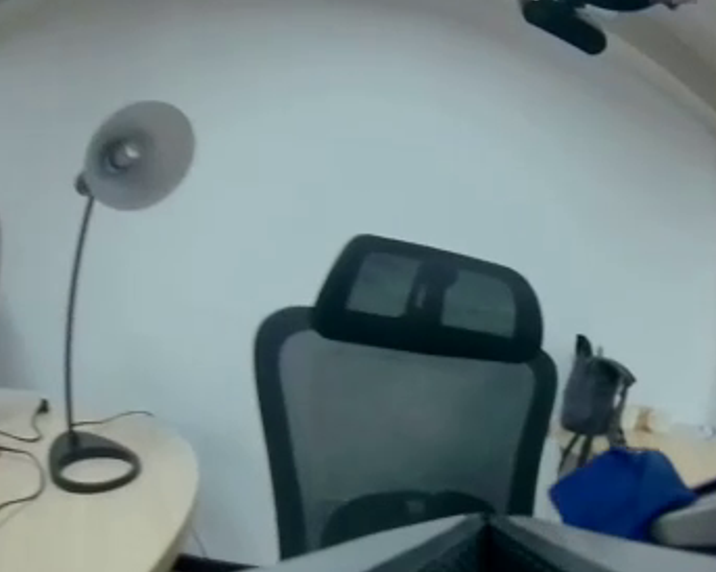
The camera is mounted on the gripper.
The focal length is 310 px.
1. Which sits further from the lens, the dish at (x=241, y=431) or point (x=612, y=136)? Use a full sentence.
No dish in view, so I can't say.
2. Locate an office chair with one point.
(x=410, y=387)
